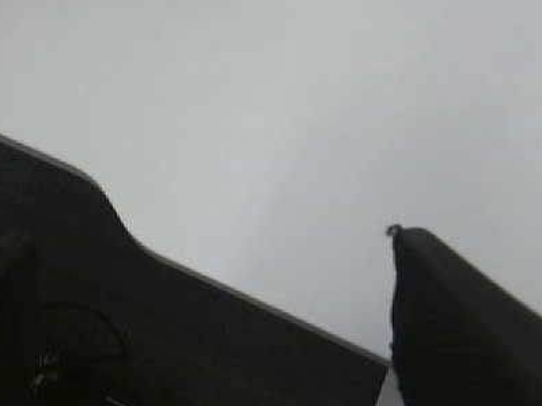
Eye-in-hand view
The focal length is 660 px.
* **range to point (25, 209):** 109 cm
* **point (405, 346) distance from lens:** 12 cm
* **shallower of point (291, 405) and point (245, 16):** point (245, 16)
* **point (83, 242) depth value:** 108 cm
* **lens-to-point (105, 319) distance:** 104 cm
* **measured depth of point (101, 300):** 105 cm
